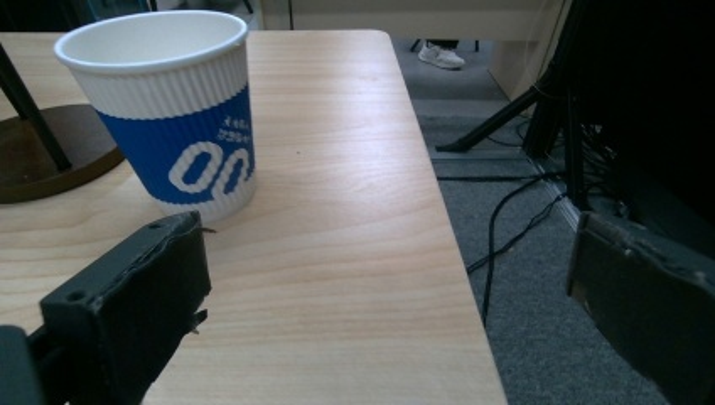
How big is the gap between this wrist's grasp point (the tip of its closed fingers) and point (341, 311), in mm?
66

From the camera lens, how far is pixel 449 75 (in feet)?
6.720

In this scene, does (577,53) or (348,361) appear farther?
(577,53)

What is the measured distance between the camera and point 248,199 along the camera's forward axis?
0.707ft

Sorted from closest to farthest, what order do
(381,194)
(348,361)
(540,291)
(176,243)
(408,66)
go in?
(176,243)
(348,361)
(381,194)
(540,291)
(408,66)

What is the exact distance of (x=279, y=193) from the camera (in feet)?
0.730

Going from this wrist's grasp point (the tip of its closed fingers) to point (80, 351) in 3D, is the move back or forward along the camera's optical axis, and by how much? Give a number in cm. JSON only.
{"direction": "back", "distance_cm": 5.9}

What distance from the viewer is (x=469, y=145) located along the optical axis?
140.6cm

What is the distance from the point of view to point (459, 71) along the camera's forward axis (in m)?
2.079

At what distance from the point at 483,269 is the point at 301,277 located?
930mm

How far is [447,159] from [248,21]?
2.177m

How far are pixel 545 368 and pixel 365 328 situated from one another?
0.837 metres

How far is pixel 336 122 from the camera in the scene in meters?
0.290

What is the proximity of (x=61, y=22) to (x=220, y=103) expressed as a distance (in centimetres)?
149.0

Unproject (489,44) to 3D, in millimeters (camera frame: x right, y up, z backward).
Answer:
(875, 1032, -2395)

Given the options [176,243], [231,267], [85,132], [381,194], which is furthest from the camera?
[85,132]

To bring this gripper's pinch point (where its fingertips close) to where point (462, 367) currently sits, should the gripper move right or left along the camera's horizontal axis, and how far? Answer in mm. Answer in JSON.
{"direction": "right", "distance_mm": 33}

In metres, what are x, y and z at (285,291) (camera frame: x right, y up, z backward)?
(-0.033, -0.041, -0.169)

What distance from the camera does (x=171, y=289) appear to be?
71mm

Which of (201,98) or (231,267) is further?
(231,267)

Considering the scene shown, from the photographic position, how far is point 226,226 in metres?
0.200

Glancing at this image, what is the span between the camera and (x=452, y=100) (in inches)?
70.85

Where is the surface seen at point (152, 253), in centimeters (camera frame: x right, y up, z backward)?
(-3.8, -1.0, -6.8)

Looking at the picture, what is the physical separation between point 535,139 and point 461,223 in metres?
0.495

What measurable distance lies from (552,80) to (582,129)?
0.194 meters

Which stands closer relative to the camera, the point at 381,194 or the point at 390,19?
the point at 381,194

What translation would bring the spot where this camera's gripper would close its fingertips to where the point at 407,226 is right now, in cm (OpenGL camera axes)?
(1.9, -0.7, -9.0)
